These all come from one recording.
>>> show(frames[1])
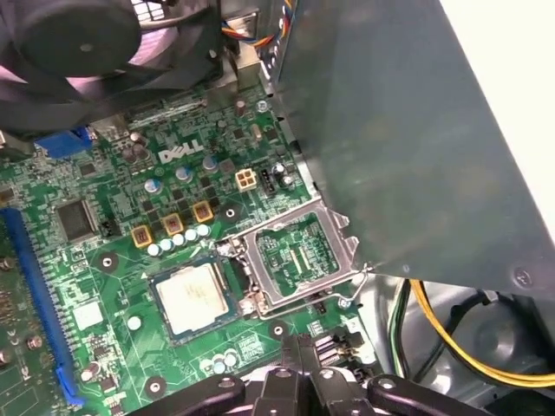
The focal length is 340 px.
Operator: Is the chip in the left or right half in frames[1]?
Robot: left
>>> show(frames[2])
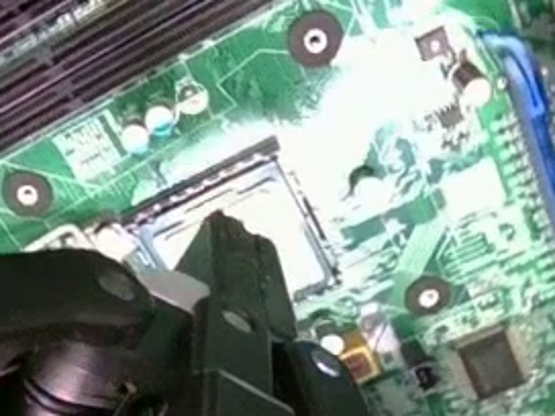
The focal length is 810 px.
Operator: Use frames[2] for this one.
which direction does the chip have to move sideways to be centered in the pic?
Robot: left
